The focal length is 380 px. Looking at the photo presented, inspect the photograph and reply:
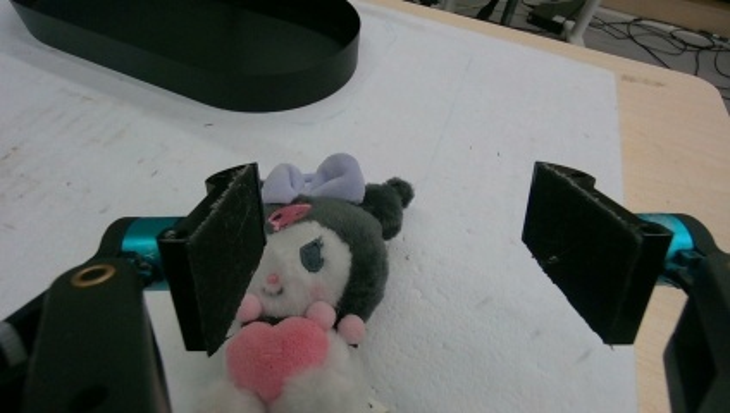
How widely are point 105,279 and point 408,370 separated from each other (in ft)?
0.42

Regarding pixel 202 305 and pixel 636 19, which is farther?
pixel 636 19

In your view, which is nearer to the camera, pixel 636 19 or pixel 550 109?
pixel 550 109

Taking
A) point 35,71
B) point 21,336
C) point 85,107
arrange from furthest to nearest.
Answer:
point 35,71, point 85,107, point 21,336

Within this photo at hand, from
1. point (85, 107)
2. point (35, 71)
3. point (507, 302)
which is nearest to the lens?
point (507, 302)

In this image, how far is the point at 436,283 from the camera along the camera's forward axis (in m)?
0.19

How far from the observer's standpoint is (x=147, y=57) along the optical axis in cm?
25.0

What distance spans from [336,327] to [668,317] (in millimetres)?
175

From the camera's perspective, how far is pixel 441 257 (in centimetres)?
19.7

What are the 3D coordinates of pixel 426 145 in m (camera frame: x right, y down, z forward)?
(0.041, -0.041, 0.252)

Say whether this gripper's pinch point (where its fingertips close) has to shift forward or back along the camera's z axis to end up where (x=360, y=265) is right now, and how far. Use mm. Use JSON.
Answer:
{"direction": "forward", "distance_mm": 23}

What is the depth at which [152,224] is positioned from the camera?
0.08 metres

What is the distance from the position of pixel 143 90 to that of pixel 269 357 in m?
0.24

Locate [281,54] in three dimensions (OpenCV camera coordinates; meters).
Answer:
(-0.068, -0.125, 0.308)

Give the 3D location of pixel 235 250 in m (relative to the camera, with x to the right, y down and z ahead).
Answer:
(-0.031, 0.011, 0.089)

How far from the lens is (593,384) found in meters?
0.16

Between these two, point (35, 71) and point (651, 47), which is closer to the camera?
point (35, 71)

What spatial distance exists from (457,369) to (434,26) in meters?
0.32

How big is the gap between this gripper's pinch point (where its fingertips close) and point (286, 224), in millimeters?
48

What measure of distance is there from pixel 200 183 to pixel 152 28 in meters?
0.19

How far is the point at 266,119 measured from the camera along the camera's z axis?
0.26 meters

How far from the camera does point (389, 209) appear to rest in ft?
0.55

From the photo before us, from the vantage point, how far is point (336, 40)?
0.33 meters

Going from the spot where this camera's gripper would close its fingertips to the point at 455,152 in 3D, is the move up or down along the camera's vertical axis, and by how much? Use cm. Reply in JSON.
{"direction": "up", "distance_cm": 4.2}

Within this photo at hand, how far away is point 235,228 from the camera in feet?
0.29

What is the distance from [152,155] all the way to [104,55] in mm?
107

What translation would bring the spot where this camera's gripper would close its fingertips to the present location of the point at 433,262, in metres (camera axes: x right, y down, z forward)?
(0.027, 0.023, 0.082)
